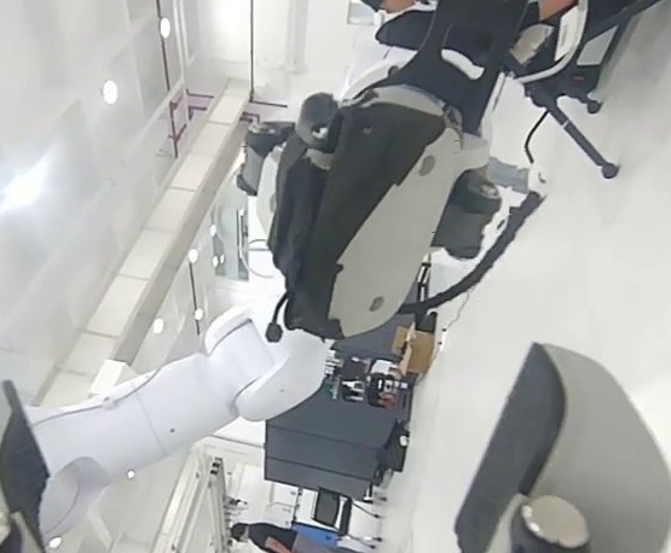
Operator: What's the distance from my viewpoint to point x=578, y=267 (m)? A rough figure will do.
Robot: Depth: 2.5 meters.
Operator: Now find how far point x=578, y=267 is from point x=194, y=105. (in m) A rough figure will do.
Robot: About 6.7 meters apart.
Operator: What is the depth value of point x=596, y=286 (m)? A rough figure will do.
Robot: That's 2.2 meters.
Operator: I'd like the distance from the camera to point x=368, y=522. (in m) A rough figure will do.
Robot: Approximately 5.5 meters.
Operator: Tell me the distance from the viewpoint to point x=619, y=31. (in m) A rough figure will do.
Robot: The camera is 2.6 meters from point x=619, y=31.
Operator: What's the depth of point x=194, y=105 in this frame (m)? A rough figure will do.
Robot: Looks like 7.9 meters.
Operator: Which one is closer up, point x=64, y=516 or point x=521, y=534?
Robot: The closer one is point x=521, y=534.
